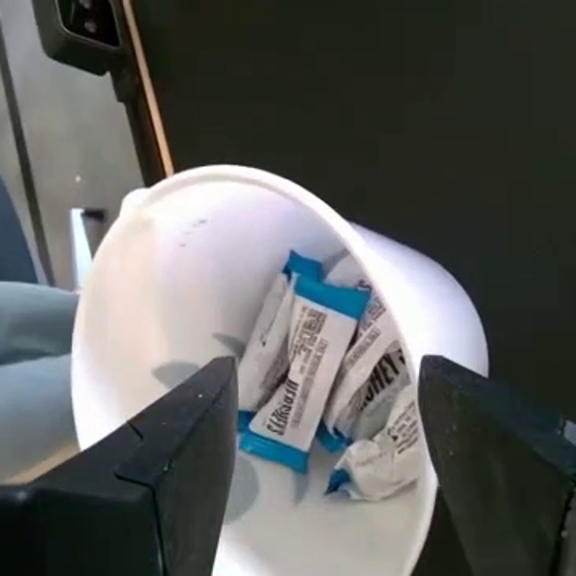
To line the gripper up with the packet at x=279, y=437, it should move 1.4 centimetres to the left and 8.3 centimetres down.
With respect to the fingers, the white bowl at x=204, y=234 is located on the left.
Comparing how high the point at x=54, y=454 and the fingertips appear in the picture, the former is lower.
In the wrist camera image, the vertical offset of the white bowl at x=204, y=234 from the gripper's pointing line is 0.6 centimetres up.
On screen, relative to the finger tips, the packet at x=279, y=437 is lower.
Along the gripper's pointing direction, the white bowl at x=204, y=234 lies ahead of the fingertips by 9.6 centimetres.
